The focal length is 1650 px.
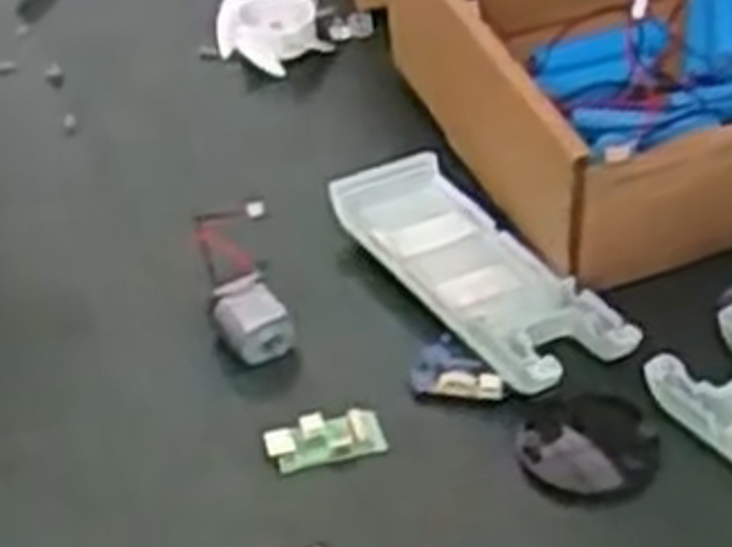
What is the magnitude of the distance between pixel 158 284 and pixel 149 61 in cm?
11.9

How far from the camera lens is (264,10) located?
59.2 cm

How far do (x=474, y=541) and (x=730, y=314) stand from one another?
0.337 feet

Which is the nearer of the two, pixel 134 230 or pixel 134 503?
pixel 134 503

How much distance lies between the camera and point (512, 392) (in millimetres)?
460

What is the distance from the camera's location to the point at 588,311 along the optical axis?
1.549 feet

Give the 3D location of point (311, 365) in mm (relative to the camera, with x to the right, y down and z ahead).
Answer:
(-15, 26, 471)

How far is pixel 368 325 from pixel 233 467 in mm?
62

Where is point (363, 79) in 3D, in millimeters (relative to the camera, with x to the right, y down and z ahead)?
(-1, -67, 584)

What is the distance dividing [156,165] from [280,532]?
0.161m

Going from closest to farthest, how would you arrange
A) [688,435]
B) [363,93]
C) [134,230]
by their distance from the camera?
[688,435]
[134,230]
[363,93]

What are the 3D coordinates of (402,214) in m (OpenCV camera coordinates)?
(0.011, -0.018, 0.518)

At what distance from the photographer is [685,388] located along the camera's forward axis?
17.73 inches

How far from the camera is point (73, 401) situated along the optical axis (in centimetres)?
47.4

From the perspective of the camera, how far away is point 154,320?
49.6 cm

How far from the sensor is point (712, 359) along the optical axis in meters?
0.460

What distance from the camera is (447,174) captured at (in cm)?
52.9

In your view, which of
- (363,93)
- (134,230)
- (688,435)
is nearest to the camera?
(688,435)

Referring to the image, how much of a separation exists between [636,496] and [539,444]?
1.24 inches

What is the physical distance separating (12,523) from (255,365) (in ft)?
0.263

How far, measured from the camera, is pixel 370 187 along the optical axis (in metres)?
0.517

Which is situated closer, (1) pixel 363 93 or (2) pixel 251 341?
(2) pixel 251 341
